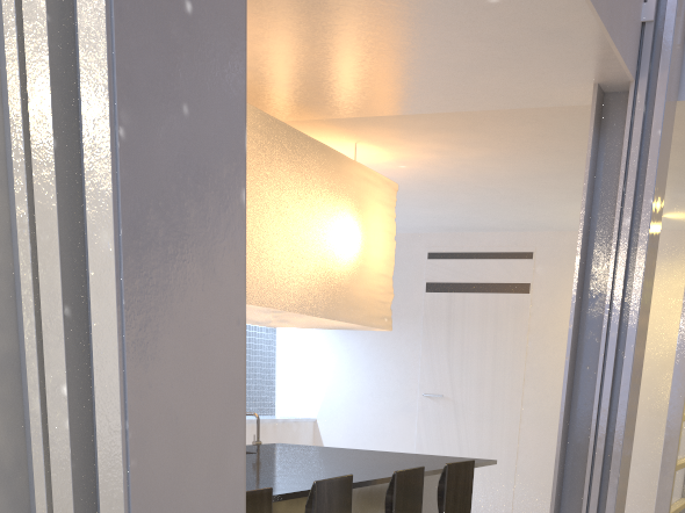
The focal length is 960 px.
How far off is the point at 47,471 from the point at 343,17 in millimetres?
1601

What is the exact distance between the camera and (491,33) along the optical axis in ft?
7.17

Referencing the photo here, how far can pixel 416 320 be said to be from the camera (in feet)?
15.2

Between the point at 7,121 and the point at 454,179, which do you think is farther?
the point at 454,179

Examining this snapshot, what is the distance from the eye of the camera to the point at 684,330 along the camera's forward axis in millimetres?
3433

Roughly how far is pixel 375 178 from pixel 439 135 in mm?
256

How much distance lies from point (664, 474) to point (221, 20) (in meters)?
2.99

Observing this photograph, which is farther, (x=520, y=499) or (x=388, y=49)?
(x=520, y=499)

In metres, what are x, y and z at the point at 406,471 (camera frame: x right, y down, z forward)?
(0.13, 0.42, 2.08)

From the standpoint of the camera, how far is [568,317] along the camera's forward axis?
433 centimetres

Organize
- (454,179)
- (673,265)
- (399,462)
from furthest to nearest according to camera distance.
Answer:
(673,265) > (454,179) > (399,462)

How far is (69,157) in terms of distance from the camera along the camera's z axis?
2.25 ft

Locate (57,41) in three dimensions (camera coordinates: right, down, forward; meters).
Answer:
(-0.17, -0.11, 0.69)

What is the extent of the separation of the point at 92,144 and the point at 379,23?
1569 mm

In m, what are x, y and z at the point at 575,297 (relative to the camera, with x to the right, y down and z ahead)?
(0.54, 0.08, 2.39)

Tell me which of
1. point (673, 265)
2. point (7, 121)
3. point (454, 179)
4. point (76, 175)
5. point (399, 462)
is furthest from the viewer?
point (673, 265)

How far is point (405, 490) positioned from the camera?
207 centimetres

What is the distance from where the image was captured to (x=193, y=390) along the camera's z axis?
71cm

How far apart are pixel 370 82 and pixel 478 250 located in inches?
81.9

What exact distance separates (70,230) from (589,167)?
1889mm

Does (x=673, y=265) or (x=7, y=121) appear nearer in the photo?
(x=7, y=121)

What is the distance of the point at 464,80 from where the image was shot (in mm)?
2486

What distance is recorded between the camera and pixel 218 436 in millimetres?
736
